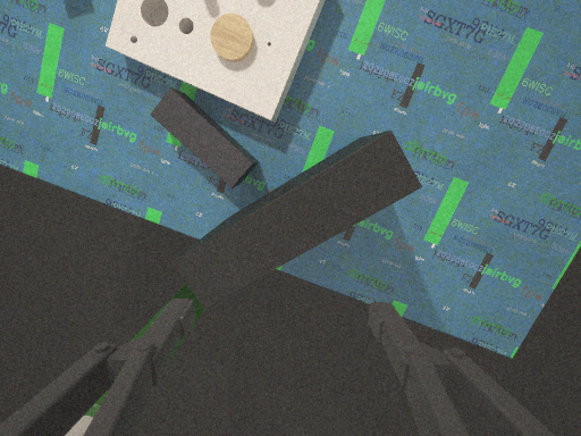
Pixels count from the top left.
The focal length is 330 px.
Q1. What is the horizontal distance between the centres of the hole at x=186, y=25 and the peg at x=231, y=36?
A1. 0.053 m

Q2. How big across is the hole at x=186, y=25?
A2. 0.016 m

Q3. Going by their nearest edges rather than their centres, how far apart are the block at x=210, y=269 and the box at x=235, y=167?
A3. 0.028 m

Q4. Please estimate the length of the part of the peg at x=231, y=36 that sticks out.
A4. 0.010 m

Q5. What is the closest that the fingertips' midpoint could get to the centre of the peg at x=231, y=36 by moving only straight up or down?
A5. 0.207 m

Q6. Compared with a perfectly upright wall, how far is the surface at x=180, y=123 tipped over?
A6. 90°

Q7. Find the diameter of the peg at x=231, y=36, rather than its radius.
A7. 0.044 m

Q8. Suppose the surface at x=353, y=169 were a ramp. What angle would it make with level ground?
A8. 0°

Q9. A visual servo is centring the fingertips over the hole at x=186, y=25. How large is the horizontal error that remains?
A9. 0.242 m

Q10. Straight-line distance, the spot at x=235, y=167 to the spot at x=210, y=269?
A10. 0.149 m

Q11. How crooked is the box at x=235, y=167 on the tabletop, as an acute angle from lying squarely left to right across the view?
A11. 42°

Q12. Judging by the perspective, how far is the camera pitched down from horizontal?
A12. 77°

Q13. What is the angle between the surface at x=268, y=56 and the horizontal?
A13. 0°

